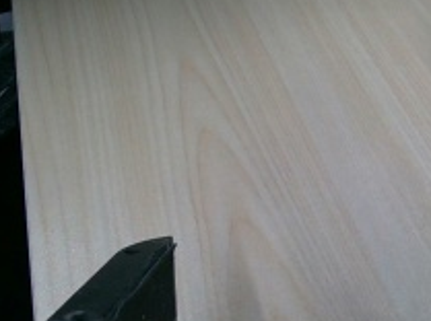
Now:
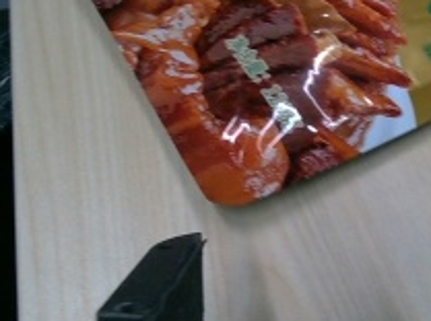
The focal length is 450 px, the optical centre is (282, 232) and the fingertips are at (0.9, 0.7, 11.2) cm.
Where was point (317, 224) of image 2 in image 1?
[296, 213]
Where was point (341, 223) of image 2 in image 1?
[317, 211]
